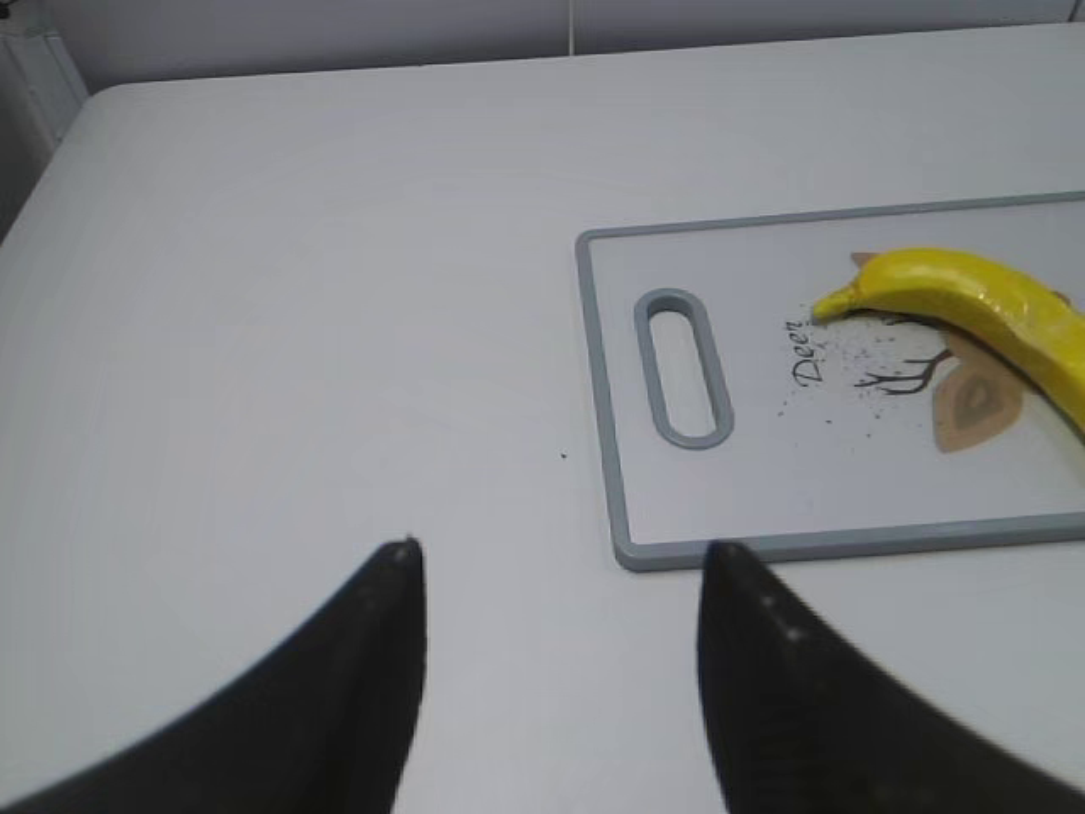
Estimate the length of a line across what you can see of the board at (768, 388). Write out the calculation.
Physical size: about 20.5 cm
Edge pixels: (595, 402), (1010, 370)
Apparent size = sqrt((1010 - 595)^2 + (402 - 370)^2) = 416 px
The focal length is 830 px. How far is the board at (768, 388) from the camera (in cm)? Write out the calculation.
Distance = focal length * physical size / apparent size = 830 * 20.5 / 416 = 40.9 cm
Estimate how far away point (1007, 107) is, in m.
0.56
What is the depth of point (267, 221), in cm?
53.7
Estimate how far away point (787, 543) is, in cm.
36.4
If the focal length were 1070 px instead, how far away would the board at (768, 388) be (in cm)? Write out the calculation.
Distance = focal length * physical size / apparent size = 1070 * 20.5 / 416 = 52.7 cm
